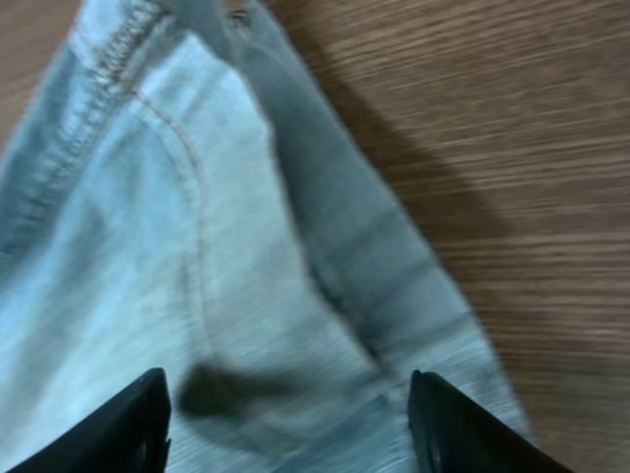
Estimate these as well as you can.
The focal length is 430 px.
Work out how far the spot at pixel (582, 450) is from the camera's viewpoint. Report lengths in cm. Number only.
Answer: 11.8
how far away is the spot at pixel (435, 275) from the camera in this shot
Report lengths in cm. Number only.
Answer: 12.9
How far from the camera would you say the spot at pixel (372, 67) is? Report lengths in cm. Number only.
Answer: 13.7
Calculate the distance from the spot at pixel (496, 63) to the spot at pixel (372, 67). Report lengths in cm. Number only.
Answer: 3.7
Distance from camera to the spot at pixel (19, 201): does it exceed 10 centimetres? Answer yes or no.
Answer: Yes
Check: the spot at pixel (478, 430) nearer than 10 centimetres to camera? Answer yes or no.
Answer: Yes
